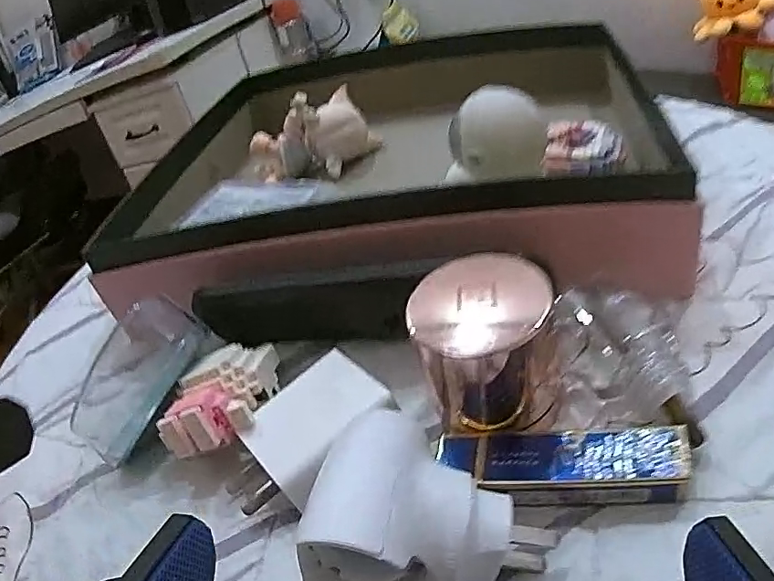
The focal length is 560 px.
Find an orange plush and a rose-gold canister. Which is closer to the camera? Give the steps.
Orange plush: pixel (732, 2), depth ~ 86.8 cm
Rose-gold canister: pixel (479, 319), depth ~ 16.5 cm
Compare the depths: 16.5 < 86.8
Answer: rose-gold canister
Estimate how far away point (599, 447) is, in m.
0.166
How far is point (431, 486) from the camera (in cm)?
14.1
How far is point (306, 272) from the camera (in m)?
0.220
